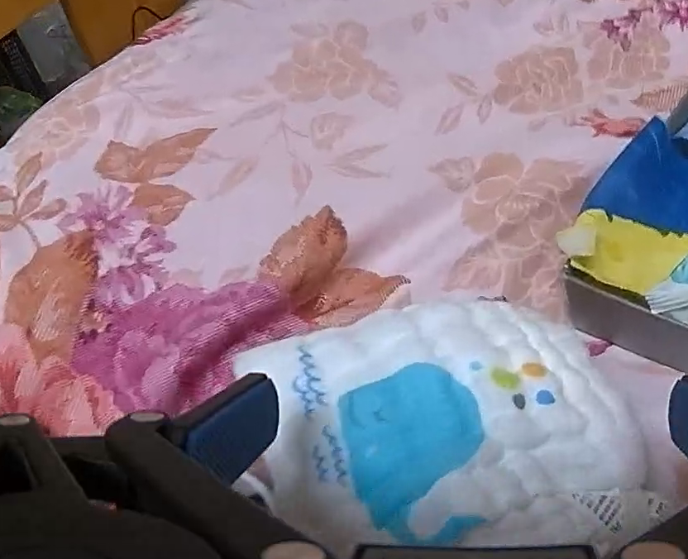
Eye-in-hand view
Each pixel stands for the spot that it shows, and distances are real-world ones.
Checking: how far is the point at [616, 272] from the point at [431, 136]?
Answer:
Roughly 131mm.
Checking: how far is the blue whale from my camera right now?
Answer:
Roughly 170mm.
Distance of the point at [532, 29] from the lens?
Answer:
Roughly 357mm.
